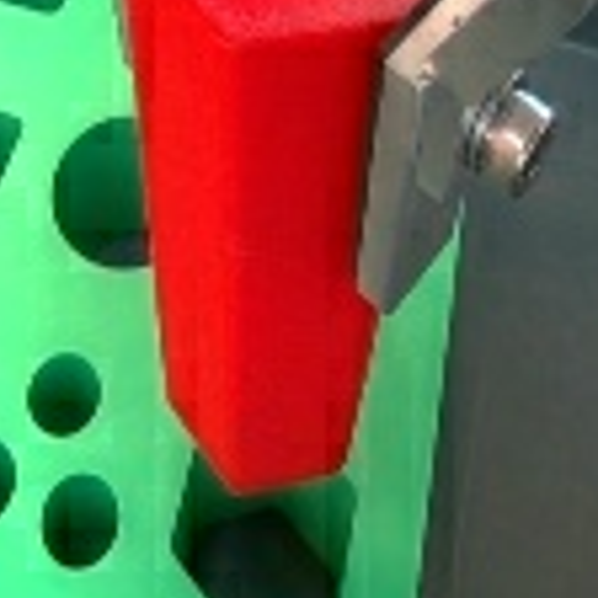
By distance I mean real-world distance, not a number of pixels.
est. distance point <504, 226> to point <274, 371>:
8.7 in.
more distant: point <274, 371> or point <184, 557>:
Point <184, 557>.
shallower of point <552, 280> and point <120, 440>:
Point <120, 440>.
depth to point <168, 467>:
9.5 in.
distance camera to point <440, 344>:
10.6 in.
